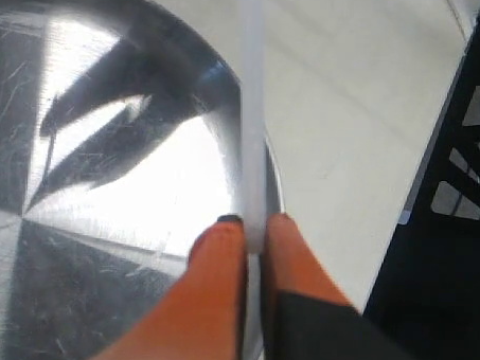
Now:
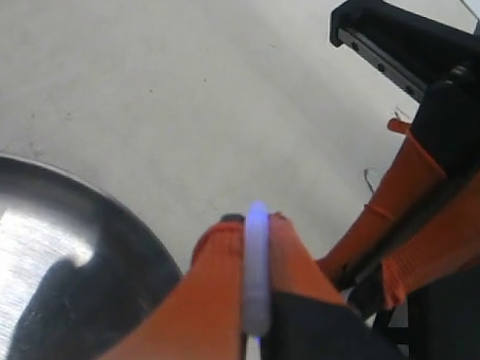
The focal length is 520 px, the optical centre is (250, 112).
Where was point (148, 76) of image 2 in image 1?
out of view
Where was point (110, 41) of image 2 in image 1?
out of view
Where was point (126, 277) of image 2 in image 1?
[176, 75]
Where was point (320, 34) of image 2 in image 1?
out of view
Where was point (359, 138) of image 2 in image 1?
out of view
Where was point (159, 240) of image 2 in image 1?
[203, 39]
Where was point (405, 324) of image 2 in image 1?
out of view
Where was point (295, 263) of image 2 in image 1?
on the gripper
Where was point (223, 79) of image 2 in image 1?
out of view
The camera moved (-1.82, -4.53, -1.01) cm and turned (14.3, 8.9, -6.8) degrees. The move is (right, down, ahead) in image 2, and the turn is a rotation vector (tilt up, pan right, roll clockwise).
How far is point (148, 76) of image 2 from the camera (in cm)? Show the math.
Same point in image 1: out of view, so can't triangulate
Estimated depth ≈ 33.8 cm
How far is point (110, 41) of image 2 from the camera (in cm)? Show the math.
Same point in image 1: out of view, so can't triangulate
Estimated depth ≈ 33.2 cm
